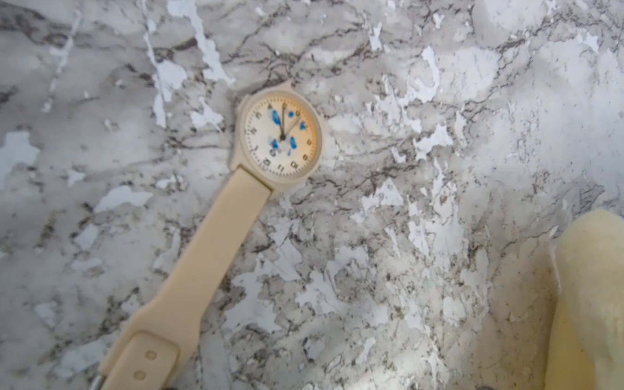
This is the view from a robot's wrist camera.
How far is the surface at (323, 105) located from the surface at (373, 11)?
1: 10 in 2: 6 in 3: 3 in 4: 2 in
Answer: 4
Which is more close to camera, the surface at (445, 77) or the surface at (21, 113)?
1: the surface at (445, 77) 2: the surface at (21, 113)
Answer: 2
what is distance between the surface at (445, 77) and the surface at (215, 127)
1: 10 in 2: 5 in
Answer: 2
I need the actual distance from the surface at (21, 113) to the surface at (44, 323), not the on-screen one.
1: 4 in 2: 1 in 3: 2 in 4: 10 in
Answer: 3
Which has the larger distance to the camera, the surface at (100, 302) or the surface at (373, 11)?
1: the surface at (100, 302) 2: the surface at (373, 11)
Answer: 2
